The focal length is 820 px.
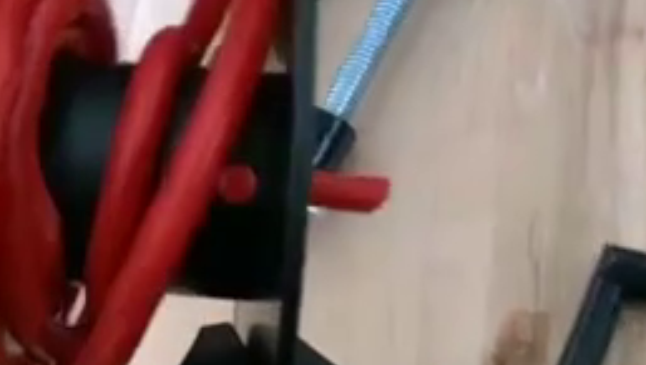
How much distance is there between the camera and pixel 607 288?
0.834 feet

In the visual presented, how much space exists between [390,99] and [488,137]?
0.138 feet

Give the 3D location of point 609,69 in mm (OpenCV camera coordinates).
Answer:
(95, -38, 303)

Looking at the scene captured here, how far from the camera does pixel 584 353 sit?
24.7cm

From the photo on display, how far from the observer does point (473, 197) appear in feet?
0.965

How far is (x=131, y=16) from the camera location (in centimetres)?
40.3

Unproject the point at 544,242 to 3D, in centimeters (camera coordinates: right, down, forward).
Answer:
(6.9, 2.0, 27.8)

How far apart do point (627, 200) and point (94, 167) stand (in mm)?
217

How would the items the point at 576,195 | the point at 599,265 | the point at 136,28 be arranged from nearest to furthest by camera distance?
1. the point at 599,265
2. the point at 576,195
3. the point at 136,28

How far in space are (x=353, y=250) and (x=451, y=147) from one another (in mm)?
51

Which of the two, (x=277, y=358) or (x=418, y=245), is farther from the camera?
(x=418, y=245)

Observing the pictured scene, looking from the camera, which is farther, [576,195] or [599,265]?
[576,195]

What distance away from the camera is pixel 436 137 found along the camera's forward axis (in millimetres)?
311

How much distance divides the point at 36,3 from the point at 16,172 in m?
0.022

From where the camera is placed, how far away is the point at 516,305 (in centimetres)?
27.0

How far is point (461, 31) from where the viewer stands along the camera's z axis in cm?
33.2

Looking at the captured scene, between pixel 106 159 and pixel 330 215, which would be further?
pixel 330 215

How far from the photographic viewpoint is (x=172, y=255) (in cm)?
9.4

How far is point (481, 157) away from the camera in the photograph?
30.1 centimetres

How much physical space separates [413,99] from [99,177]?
0.774 feet

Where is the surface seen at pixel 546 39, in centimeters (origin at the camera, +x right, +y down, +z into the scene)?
(7.8, -5.1, 31.7)

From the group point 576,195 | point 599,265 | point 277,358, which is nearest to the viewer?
point 277,358
